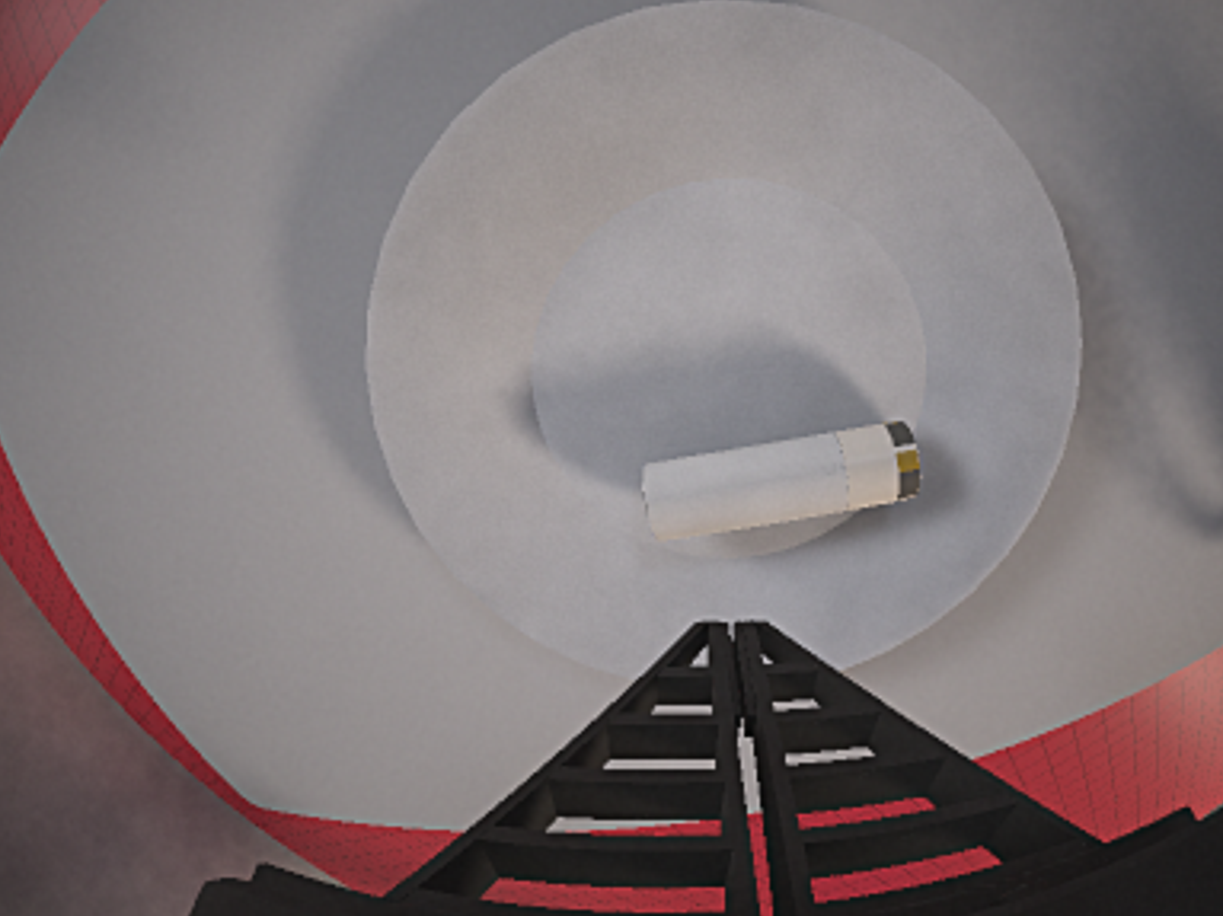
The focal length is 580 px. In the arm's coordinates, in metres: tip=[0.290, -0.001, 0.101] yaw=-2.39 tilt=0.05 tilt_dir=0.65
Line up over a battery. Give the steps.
Battery: at (780, 480)
Going straight down, the gripper lands at: (712, 422)
Error right in the picture ≈ 0.017 m
Error up in the picture ≈ -0.007 m
Picture right, in the arm's axes = (cos(yaw), sin(yaw)) = (cos(-2.39), sin(-2.39)) = (-0.731, -0.683)
Picture up, in the arm's axes = (-sin(yaw), cos(yaw)) = (0.683, -0.731)
Move = error right × picture right + error up × picture up = 0.017 × (-0.731, -0.683) + (-0.007) × (0.683, -0.731) = (-0.017, -0.006) m
Target = tip + move = (0.290, -0.001) + (-0.017, -0.006) = (0.273, -0.007) m
Length of the move = √((-0.017)² + (-0.006)²) = 0.018 m
Already lined up (within 0.02 m)? 0.018 < 0.02, so yes
